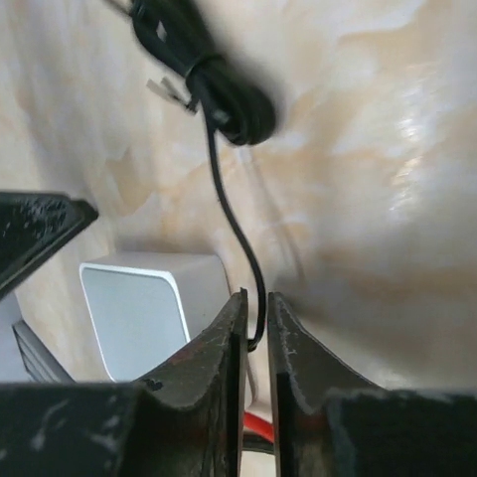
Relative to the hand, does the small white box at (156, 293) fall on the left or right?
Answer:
left
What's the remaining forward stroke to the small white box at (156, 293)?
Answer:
0.016 metres
